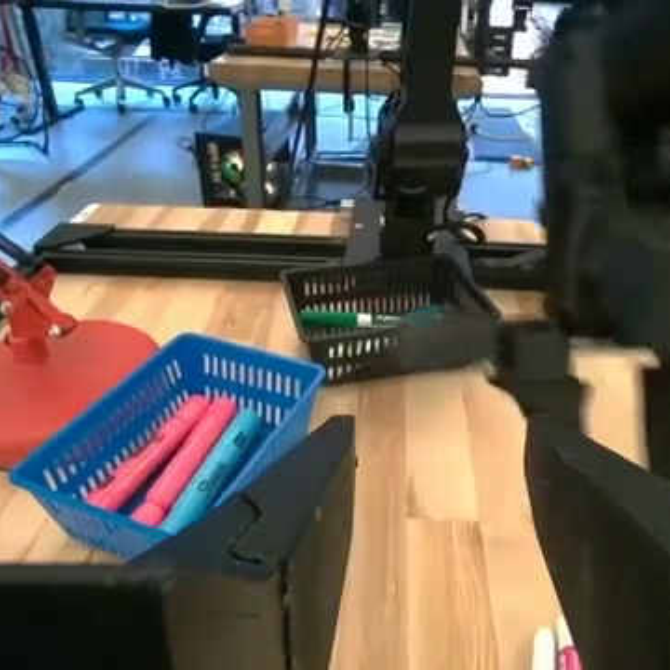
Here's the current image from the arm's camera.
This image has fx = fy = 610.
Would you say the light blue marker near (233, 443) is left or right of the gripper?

Left.

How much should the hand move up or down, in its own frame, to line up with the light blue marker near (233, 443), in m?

0.14 metres down.

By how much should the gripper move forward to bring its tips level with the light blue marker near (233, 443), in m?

0.24 metres.

